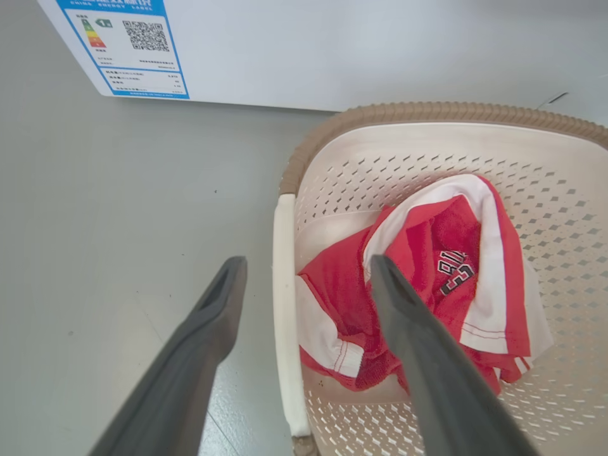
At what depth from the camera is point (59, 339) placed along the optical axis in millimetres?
259

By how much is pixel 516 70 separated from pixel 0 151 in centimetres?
47.8

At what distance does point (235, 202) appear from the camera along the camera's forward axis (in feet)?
1.02

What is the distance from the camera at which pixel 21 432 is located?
23.8cm

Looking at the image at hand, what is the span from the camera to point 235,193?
1.029ft

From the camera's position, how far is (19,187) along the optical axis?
0.29 metres

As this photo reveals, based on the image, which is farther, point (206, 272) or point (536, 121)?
point (206, 272)

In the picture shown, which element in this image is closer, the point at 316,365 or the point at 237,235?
the point at 316,365

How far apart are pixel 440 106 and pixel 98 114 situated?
0.31 metres

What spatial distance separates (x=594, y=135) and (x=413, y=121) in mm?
137

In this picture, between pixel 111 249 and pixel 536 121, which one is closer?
pixel 536 121

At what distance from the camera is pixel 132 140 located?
0.31 m

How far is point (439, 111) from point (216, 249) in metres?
0.22

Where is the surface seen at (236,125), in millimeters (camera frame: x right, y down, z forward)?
(-70, -108, 332)

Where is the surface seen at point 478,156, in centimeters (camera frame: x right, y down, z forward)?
(13.7, -5.6, 24.0)

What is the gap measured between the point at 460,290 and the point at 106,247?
312mm

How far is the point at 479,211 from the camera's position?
270mm

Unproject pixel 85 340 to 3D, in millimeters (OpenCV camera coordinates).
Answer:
(-186, 96, 262)

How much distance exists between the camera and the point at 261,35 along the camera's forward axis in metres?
0.24

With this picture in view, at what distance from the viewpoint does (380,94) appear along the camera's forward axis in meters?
0.31

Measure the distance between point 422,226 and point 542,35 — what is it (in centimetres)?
17.1
